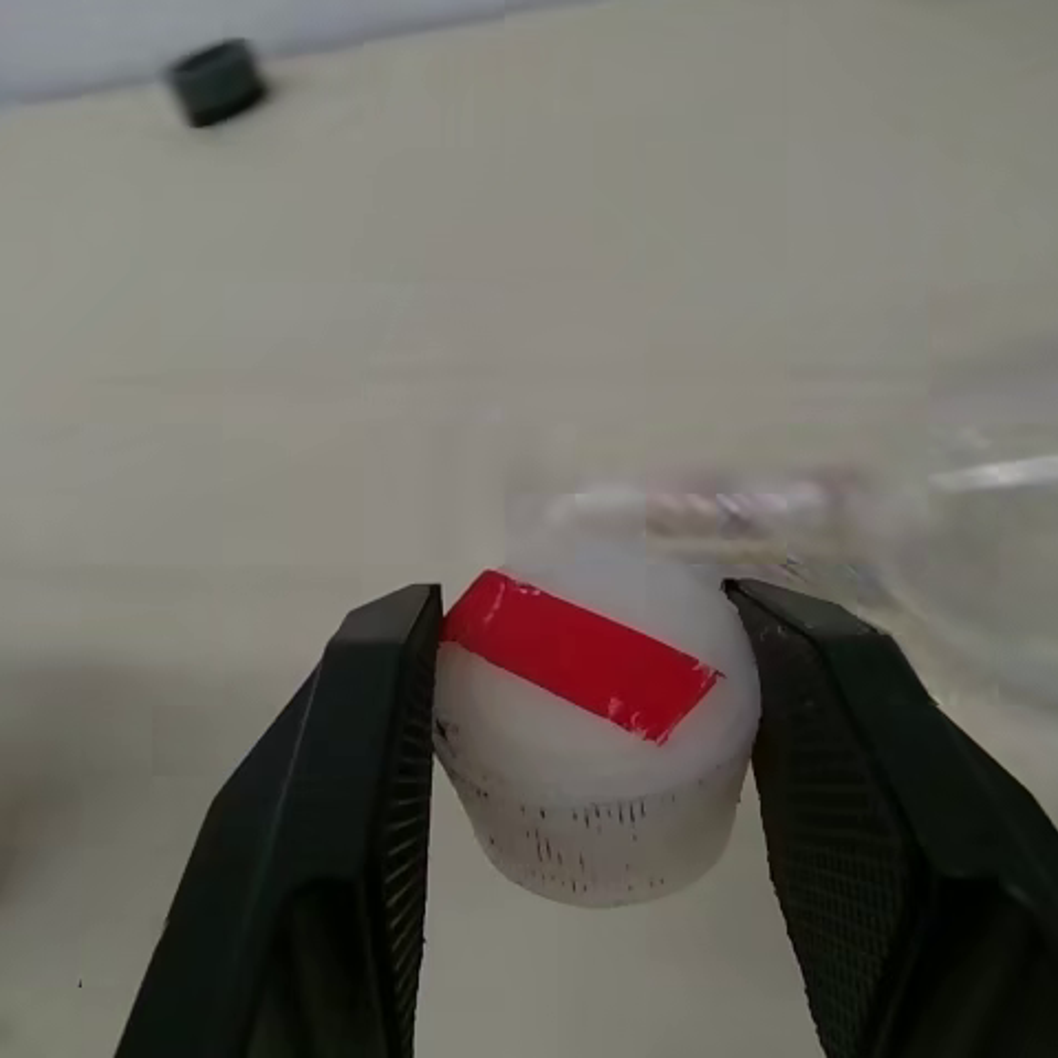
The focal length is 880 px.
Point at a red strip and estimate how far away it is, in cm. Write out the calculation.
Location: (587, 649)
Edges: (460, 600), (690, 707)
Apparent size = sqrt((690 - 460)^2 + (707 - 600)^2) = 254 px
Physical size ≈ 2.6 cm
Distance from the camera = focal length * physical size / apparent size = 880 * 2.6 / 254 = 9.0 cm
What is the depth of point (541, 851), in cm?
8.7
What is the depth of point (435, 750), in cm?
8.9
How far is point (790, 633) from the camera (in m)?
0.08
